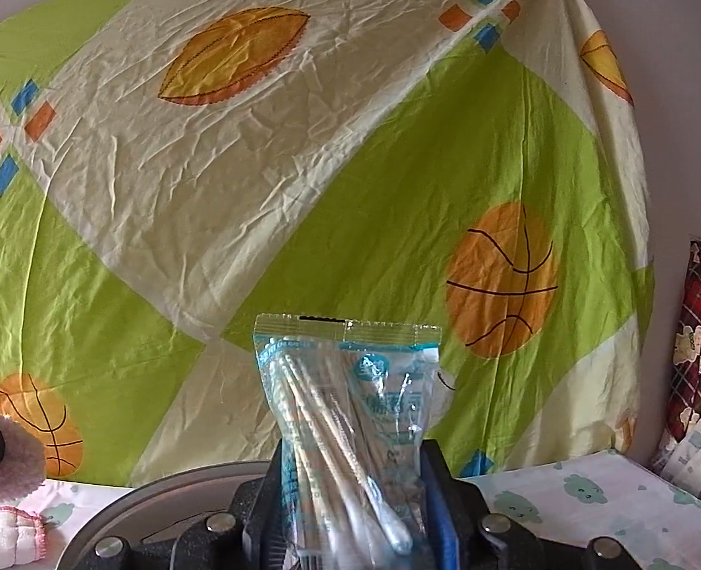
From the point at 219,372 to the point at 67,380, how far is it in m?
0.173

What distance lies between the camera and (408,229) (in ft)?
1.226

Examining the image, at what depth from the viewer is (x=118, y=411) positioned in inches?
13.03

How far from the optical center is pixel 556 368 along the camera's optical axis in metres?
0.386

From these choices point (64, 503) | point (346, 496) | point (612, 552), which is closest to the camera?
point (612, 552)

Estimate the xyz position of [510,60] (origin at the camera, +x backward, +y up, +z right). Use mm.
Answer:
(-373, 278, 185)

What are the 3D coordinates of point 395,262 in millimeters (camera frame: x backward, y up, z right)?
(-374, 22, 44)

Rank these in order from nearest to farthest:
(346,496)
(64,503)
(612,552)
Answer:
1. (612,552)
2. (346,496)
3. (64,503)

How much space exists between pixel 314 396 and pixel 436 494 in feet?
0.161

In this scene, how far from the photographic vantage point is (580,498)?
30.1cm

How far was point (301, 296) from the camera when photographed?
0.359 meters

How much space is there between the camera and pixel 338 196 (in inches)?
13.59

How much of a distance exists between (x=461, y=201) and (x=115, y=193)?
13.51 inches

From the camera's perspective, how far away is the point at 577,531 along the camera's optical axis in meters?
0.249

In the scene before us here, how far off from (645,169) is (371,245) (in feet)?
1.208

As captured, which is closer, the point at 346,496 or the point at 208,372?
the point at 346,496

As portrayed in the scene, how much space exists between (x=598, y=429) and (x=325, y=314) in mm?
366

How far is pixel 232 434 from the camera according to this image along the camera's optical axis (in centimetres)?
36.5

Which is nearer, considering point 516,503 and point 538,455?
point 516,503

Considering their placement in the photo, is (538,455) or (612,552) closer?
(612,552)

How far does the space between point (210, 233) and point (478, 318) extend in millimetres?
274

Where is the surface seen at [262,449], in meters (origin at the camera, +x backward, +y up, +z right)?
(-0.368, -0.170, -0.094)

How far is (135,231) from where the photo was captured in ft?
1.034
